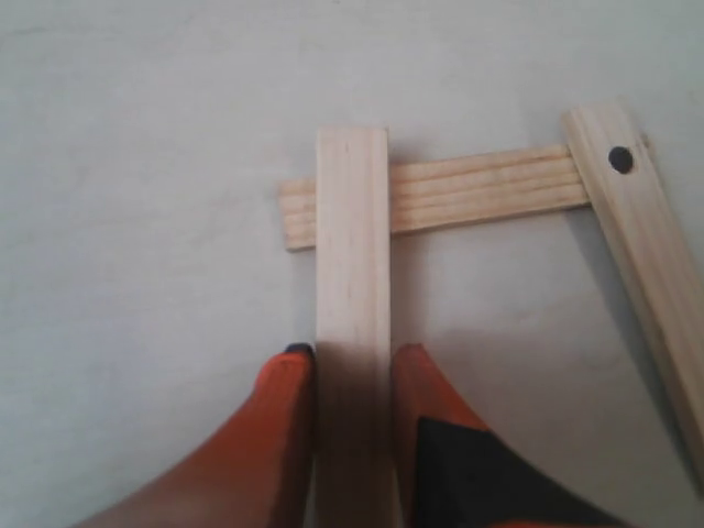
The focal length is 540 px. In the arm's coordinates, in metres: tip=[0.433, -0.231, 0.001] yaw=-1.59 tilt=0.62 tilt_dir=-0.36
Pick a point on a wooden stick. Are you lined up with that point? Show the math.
Wooden stick: at (352, 253)
Going straight down, the gripper lands at: (345, 381)
Offset right in the picture ≈ -0.002 m
Offset up in the picture ≈ 0.029 m
Picture right, in the arm's axes = (cos(yaw), sin(yaw)) = (cos(-1.59), sin(-1.59)) = (-0.019, -1.000)
Picture up, in the arm's axes = (-sin(yaw), cos(yaw)) = (1.000, -0.019)
Move = offset right · picture right + offset up · picture up = -0.002 · (-0.019, -1.000) + 0.029 · (1.000, -0.019) = (0.029, 0.001) m
Goal = tip + move = (0.433, -0.231) + (0.029, 0.001) = (0.462, -0.230) m
Length of the move = √(0.029² + 0.001²) = 0.029 m
Lined up (within 0.02 m)? 0.029 ≥ 0.02, so no
